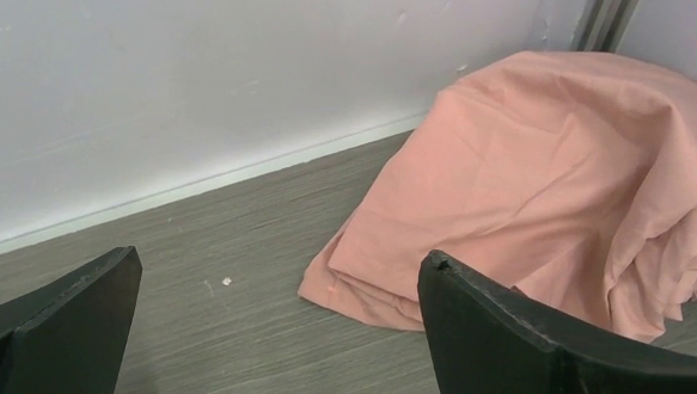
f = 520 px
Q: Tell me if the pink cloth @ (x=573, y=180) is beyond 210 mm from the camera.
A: Yes.
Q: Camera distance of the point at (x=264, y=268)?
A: Approximately 468 mm.
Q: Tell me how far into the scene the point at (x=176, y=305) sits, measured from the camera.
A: Approximately 453 mm.
